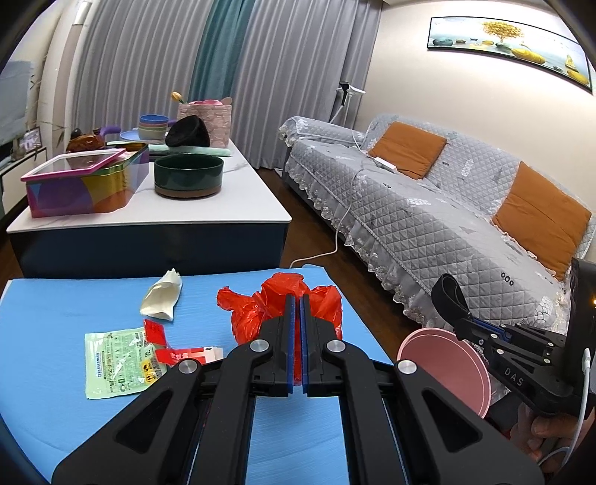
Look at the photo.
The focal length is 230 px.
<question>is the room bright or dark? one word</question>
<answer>Bright</answer>
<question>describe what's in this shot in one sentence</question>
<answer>A black two-finger gripper reaches over a blue-topped table with a crumpled red plastic bag and some wrappers, in a living room with a quilted sofa, a white-topped table and grey curtains.</answer>
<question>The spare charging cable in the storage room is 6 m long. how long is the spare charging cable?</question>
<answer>6 m</answer>
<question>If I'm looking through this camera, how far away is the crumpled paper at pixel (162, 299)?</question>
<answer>about 273 mm</answer>
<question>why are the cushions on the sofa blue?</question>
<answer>They aren't blue, the sofa cushions are orange-brown.</answer>
